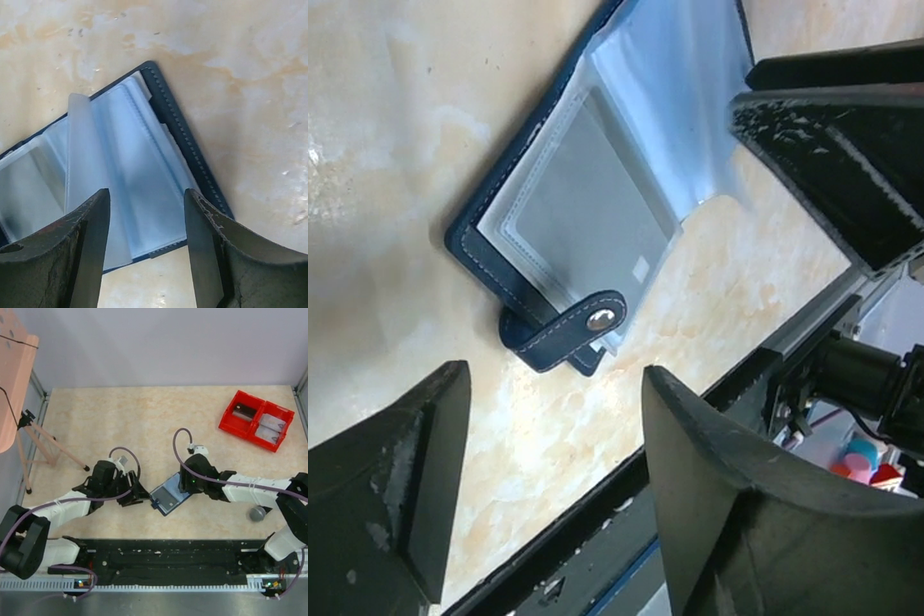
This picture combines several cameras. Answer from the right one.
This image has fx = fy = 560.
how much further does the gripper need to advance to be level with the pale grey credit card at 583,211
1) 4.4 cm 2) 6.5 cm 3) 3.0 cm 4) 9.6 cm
2)
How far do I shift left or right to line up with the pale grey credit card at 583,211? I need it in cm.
right: 1.0 cm
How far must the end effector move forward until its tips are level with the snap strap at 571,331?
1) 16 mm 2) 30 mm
2)
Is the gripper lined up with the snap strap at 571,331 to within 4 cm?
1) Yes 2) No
1)
